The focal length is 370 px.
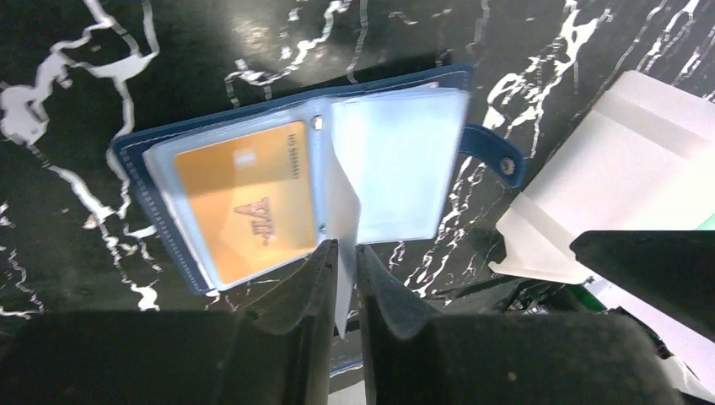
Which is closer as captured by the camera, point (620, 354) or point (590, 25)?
point (620, 354)

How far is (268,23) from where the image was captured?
13.0 centimetres

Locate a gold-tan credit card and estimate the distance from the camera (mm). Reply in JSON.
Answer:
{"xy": [240, 207], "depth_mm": 166}

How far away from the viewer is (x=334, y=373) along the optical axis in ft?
1.226

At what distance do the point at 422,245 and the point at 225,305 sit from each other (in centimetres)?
14.8

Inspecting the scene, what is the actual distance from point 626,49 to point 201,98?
263 mm

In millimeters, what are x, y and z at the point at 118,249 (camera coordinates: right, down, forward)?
(-106, 20, 164)

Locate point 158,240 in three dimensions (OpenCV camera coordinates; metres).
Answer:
(-0.091, 0.016, 0.170)

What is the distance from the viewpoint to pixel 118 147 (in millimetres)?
134

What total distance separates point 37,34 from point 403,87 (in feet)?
0.428

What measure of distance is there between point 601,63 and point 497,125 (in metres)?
0.081

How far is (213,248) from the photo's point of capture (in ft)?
0.579

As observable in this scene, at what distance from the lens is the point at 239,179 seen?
15.6 cm

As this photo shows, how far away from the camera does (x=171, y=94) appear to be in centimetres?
13.1

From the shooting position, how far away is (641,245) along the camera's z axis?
12.6cm

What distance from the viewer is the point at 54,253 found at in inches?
5.97

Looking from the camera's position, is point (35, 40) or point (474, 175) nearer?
point (35, 40)
